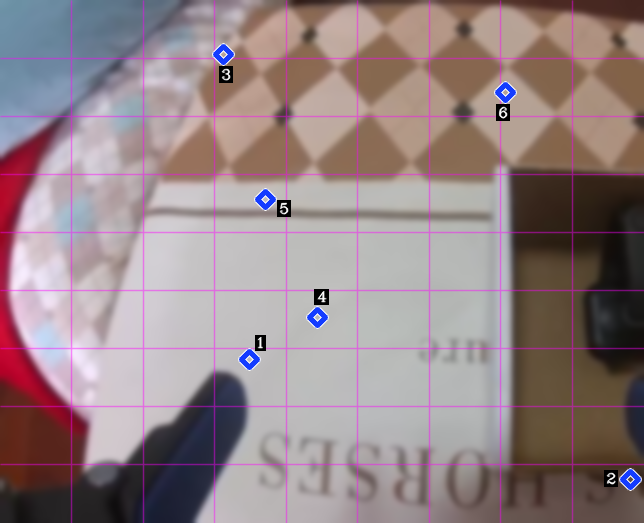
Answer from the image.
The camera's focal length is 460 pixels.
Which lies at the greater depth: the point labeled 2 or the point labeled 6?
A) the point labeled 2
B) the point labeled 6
B)

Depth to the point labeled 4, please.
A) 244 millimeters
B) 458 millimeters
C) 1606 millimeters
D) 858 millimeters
A)

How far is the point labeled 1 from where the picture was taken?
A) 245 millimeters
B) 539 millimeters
A)

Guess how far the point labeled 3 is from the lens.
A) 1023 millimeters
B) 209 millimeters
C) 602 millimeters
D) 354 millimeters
D)

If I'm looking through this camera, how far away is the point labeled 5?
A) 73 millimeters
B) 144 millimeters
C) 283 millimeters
C)

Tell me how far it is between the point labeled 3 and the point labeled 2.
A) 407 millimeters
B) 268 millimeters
A)

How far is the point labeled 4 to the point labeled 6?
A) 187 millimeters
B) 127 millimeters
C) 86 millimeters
A)

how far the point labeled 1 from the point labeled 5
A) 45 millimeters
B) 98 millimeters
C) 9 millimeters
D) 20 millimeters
B)

